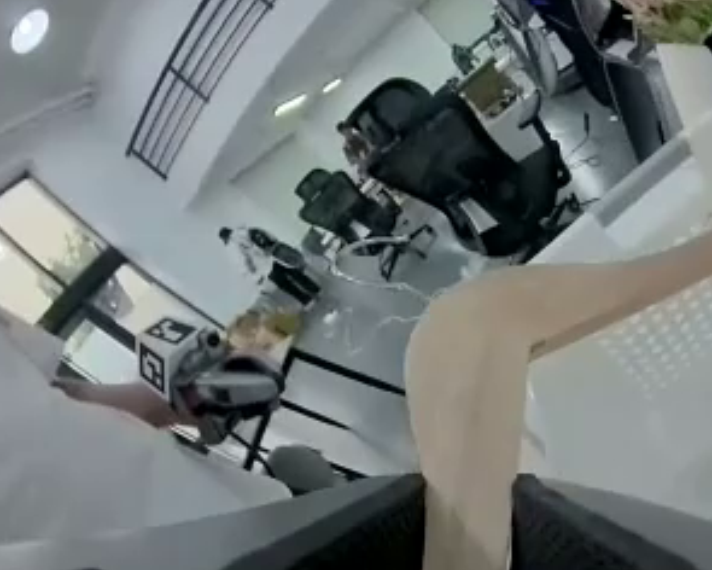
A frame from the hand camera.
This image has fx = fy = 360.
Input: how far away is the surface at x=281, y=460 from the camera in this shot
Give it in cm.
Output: The camera is 102.2cm from the surface at x=281, y=460.
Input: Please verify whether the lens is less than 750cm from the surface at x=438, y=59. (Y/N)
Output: Y
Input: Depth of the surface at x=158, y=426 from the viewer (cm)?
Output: It's 48.5cm away.
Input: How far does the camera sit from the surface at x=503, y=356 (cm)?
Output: Approximately 11.3cm.
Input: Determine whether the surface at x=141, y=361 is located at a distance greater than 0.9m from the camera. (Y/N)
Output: N
